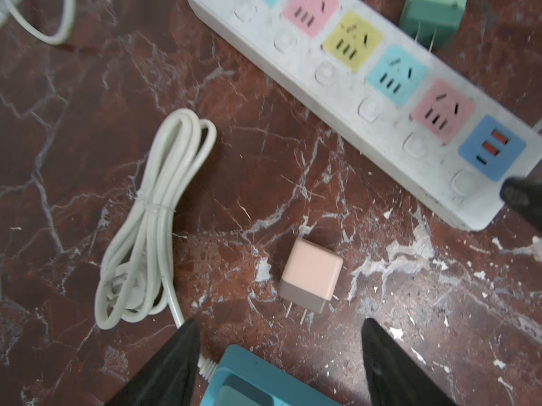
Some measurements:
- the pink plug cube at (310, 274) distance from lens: 7 inches.
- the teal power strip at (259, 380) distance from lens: 7 inches.
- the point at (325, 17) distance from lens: 7 inches.
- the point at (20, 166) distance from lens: 10 inches.
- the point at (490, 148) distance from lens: 6 inches.
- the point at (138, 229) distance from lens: 8 inches.
